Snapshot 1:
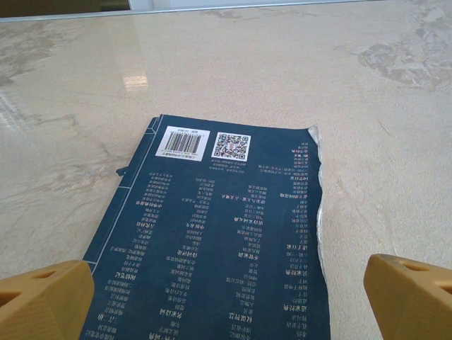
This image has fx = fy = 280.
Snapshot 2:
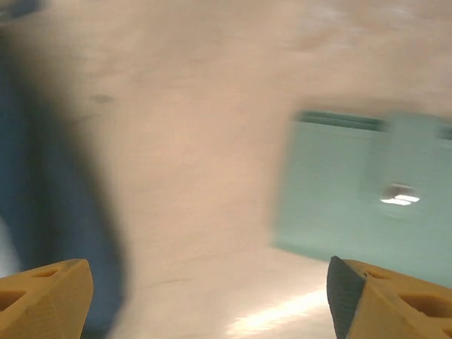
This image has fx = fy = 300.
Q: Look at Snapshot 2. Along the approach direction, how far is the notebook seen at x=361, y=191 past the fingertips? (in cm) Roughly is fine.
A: 7
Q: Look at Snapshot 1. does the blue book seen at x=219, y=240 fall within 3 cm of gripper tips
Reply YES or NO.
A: NO.
